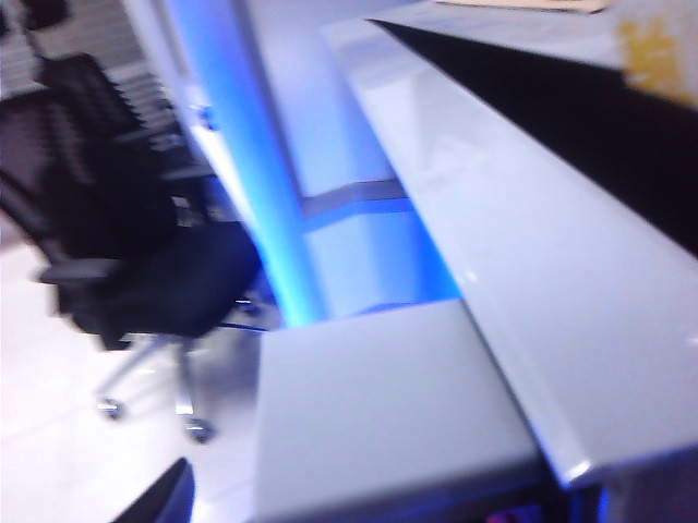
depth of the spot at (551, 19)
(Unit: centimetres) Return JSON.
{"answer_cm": 21.8}
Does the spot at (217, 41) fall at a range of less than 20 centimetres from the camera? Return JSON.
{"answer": false}
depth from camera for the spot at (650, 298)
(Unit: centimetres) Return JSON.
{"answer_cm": 7.6}
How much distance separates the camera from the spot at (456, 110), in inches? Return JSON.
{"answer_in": 6.1}
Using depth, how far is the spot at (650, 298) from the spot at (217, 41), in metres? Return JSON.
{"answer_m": 0.453}
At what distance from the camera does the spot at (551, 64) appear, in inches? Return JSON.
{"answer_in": 6.5}
